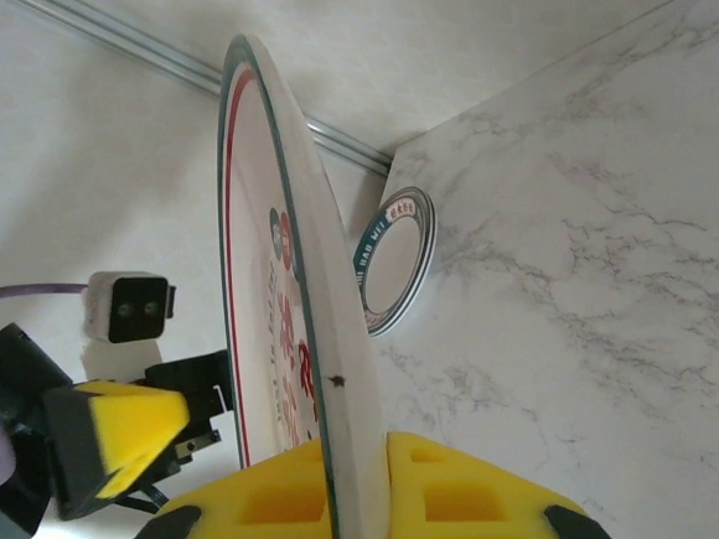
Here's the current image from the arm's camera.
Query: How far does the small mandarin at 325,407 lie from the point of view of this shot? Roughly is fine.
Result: I can't tell, because I don't see any small mandarin.
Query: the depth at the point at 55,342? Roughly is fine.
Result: 65 cm
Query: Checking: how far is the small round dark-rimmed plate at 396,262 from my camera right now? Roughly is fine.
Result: 62 cm
